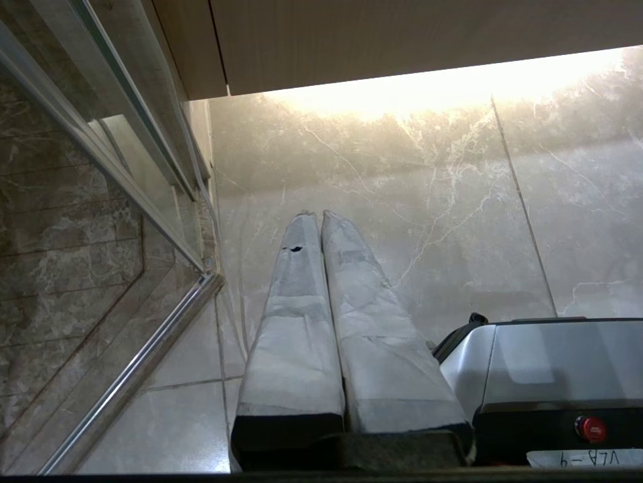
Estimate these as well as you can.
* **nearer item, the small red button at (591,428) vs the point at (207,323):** the small red button at (591,428)
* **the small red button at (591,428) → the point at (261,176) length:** 58.7 cm
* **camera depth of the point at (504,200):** 81.7 cm
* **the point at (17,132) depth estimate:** 76.4 cm
